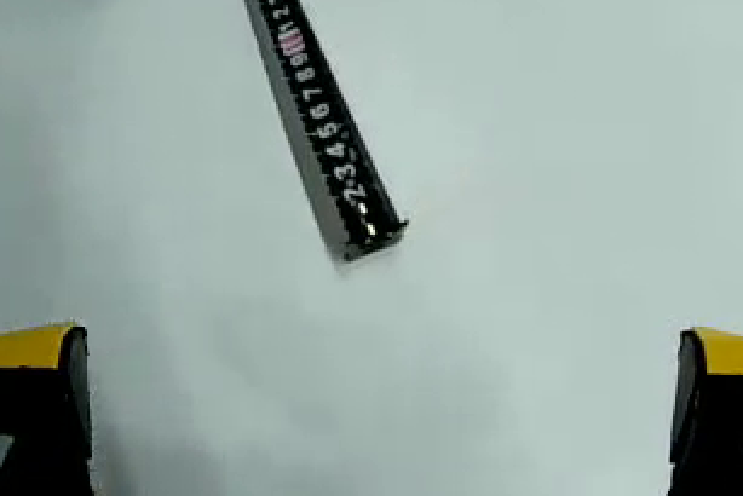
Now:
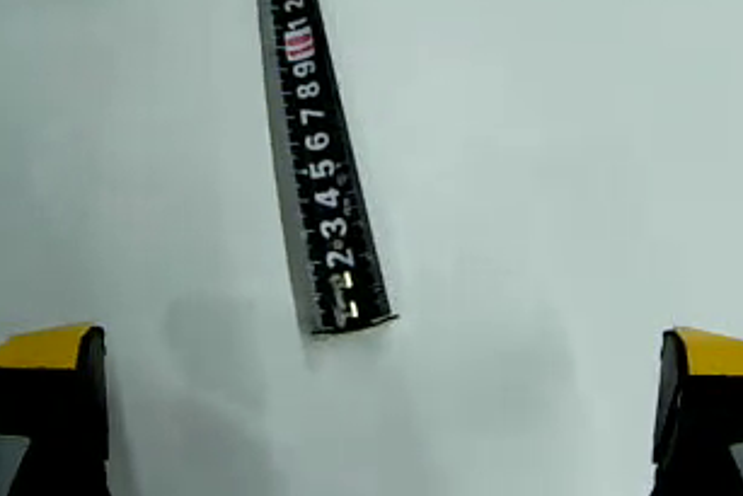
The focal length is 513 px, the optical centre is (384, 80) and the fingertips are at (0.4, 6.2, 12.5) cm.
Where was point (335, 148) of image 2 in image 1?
[336, 114]
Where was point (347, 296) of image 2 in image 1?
[366, 219]
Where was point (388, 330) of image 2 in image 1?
[400, 248]
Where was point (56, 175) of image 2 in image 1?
[97, 179]
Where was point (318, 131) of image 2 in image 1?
[320, 103]
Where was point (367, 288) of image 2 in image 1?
[382, 211]
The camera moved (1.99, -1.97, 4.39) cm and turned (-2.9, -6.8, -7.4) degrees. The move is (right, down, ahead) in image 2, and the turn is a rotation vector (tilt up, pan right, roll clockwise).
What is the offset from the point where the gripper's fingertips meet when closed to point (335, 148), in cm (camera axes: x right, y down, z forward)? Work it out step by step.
Match in image 1: (336, 114)
Lens distortion: small
With the camera's turn undone = (336, 114) rotated by (2.9, 6.8, 7.4) degrees = (395, 85)
Parallax in y = 85 − 148 = -63 px
Pixels from centre = 85 − 80 = 5 px
Depth = (focal length × move down − pixels from centre × move ahead) ÷ parallax = (513 × (-1.97) − 5 × 4.39) ÷ (-63) = (-1010.61 − 21.95) ÷ (-63) = -1032.56 ÷ (-63) = 16.4 cm
Right of the camera = (x − centre x) × depth ÷ focal length = (335 − 384) × 16.4 ÷ 513 = -1.6 cm
Down from the camera = (y − centre y) × depth ÷ focal length = (148 − 80) × 16.4 ÷ 513 = 2.2 cm
From the fingertips = (right, down, depth) − fingertips = (-1.6, 2.2, 16.4) − (0.4, 6.2, 12.5) = (-2.0, -4.0, 3.9) cm
Would the fingertips close on that exact spot? no
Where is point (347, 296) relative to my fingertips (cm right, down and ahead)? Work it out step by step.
Match in image 1: (366, 219)
Lens distortion: too large to triangulate
Depth by eye ≈ 14.1 cm
Right of the camera ≈ -1.1 cm
Down from the camera ≈ 6.3 cm
From the fingertips = (right, down, depth) − fingertips = (-1.1, 6.3, 14.1) − (0.4, 6.2, 12.5) = (-1.5, 0.1, 1.6) cm
Would the fingertips close on that exact spot? no
